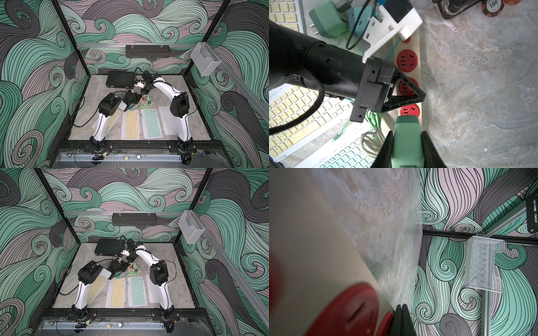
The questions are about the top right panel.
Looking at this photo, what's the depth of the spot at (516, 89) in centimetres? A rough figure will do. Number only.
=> 20
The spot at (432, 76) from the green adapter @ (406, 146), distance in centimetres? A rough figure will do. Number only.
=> 15
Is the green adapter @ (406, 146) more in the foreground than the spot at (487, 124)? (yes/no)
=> Yes
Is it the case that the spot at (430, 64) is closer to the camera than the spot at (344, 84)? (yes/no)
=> No
